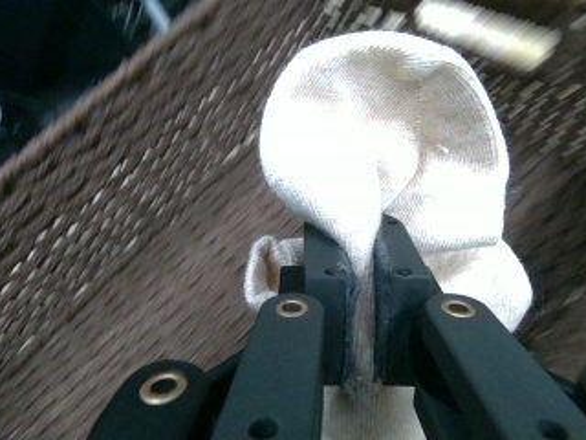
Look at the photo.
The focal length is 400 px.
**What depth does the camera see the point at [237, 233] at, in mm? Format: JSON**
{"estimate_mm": 303}

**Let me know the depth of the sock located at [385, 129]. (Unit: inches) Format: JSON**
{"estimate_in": 4.2}

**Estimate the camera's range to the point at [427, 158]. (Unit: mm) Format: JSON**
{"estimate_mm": 112}

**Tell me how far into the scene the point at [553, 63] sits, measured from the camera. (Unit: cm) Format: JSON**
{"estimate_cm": 19.2}

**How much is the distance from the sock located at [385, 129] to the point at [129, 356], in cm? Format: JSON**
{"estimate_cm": 25.5}

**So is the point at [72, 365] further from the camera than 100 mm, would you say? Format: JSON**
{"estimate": true}

